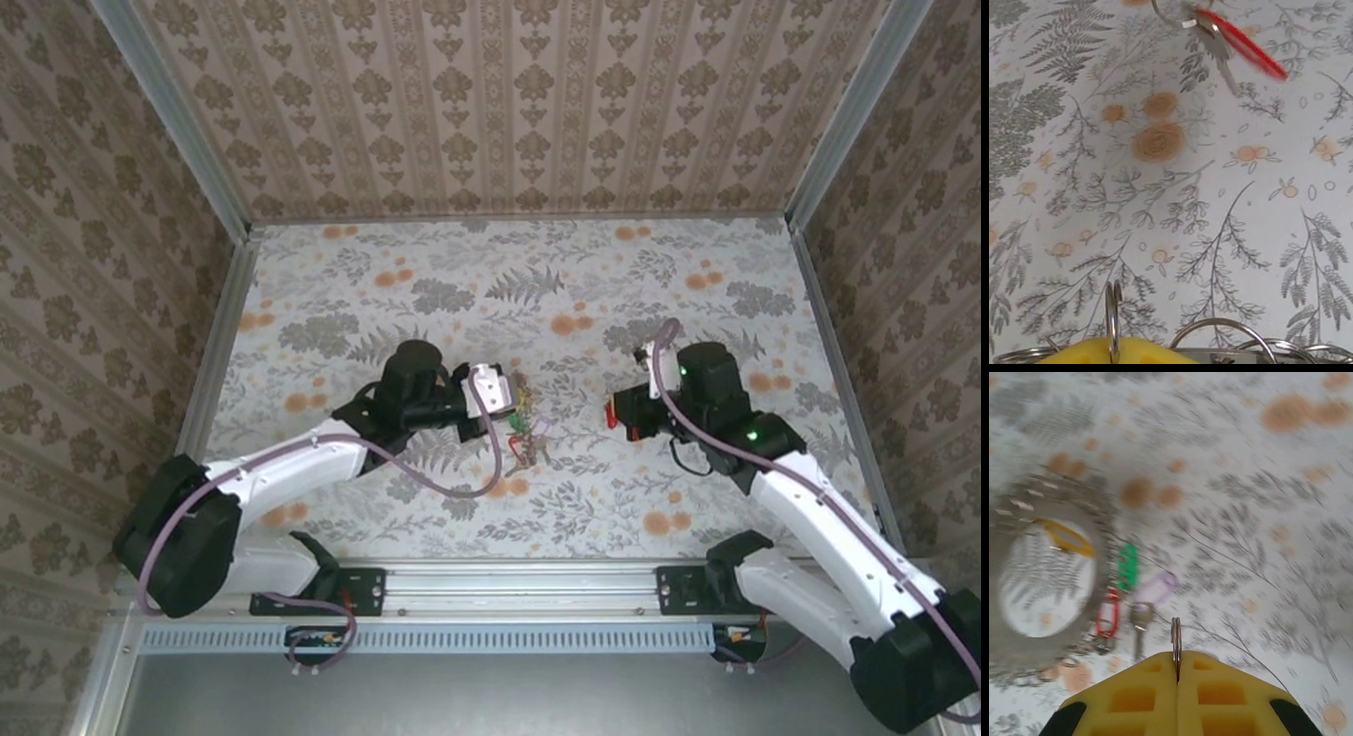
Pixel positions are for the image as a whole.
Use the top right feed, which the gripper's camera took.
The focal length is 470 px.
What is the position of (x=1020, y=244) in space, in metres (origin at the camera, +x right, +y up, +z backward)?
(-0.105, -0.044, -0.319)

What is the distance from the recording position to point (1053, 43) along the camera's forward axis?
475mm

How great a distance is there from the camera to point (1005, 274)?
0.306 metres

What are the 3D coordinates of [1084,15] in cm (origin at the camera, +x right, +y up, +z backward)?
(-9.2, 17.7, -49.5)

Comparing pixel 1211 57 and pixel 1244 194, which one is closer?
pixel 1244 194

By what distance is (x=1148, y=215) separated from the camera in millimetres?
314

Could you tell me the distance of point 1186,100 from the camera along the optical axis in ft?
1.235

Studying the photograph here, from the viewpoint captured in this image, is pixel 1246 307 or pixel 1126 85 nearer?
pixel 1246 307

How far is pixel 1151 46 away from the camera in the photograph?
43.2 cm

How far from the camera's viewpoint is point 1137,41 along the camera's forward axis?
0.441m

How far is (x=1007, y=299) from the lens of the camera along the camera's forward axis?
0.962ft

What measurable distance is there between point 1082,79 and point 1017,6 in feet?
0.647

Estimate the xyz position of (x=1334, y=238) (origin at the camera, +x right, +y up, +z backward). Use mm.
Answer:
(90, -32, -278)

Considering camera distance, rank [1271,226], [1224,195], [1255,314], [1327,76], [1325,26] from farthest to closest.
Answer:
[1325,26], [1327,76], [1224,195], [1271,226], [1255,314]

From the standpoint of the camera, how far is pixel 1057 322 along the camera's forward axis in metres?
0.276

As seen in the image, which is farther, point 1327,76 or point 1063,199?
point 1327,76

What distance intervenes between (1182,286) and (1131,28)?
0.922 feet

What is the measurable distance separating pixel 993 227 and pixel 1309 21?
30.2cm

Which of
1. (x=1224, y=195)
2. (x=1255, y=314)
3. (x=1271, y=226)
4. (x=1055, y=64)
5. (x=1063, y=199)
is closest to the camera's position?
(x=1255, y=314)

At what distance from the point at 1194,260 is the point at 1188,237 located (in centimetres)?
1.7

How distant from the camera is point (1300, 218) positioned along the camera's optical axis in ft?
0.950

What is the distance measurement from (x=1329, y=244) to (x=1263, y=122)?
0.106m
